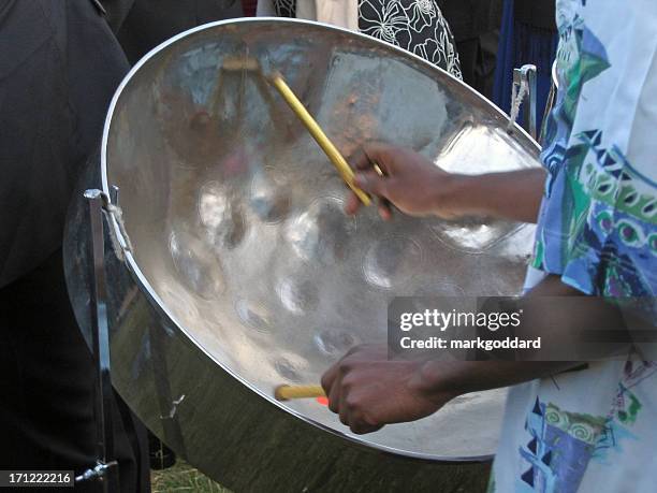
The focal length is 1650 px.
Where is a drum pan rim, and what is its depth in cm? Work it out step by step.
Location: (161, 304)
Edge pixels: (196, 27), (361, 446)
Size in the image = sqrt((361 - 196)^2 + (446 - 27)^2) = 450 px
Physical size: about 47.0 cm
Distance = focal length * physical size / size in the image = 1650 * 47.0 / 450 = 172.3 cm
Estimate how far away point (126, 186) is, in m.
1.948
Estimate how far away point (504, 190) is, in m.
1.601
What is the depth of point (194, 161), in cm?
214.4
